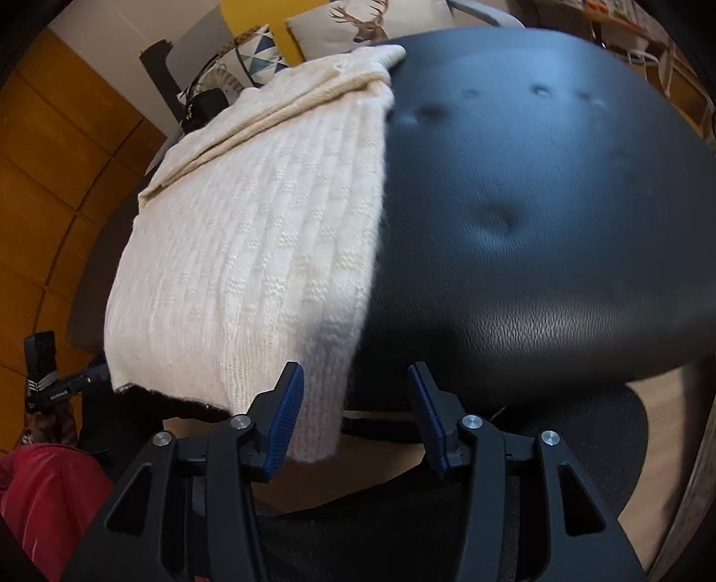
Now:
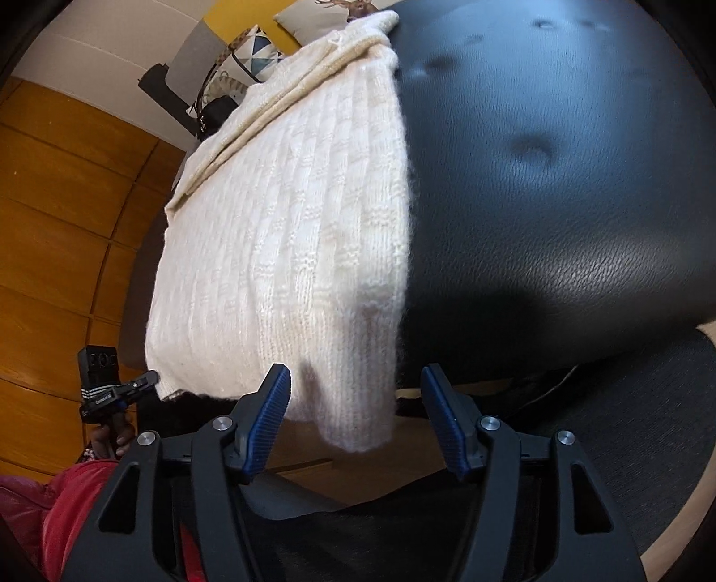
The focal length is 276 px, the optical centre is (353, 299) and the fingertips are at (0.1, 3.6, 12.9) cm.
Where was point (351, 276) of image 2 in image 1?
[317, 310]
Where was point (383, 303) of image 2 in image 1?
[342, 338]
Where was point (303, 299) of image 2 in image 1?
[269, 322]
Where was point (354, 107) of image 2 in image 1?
[343, 143]
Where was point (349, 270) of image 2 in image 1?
[315, 304]
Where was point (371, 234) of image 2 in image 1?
[339, 275]
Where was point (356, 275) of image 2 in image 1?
[321, 310]
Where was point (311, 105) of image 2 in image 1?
[302, 128]
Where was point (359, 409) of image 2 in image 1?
[310, 425]
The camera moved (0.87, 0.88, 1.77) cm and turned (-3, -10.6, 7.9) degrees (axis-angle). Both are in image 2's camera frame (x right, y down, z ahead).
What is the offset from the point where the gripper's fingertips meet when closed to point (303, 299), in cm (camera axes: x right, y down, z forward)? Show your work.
Same point in image 1: (269, 322)
Lens distortion: too large to triangulate
Depth ~ 14.6 cm
Right of the camera = (x - centre x) * depth / focal length = (303 - 353) * 14.6 / 276 = -2.6 cm
Down from the camera = (y - centre y) * depth / focal length = (299 - 299) * 14.6 / 276 = 0.0 cm
Offset = (right, down, depth) - fingertips = (-2.6, 0.0, 14.6) - (0.1, 3.6, 12.9) = (-2.7, -3.6, 1.7) cm
Would the fingertips close on that exact spot? no
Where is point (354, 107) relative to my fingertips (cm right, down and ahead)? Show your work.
Same point in image 1: (343, 143)
Lens distortion: too large to triangulate
Depth ~ 17.7 cm
Right of the camera ~ 0.1 cm
Down from the camera ~ -14.9 cm
Offset = (right, down, depth) - fingertips = (0.1, -14.9, 17.7) - (0.1, 3.6, 12.9) = (0.0, -18.5, 4.8) cm
Would the fingertips close on that exact spot? no
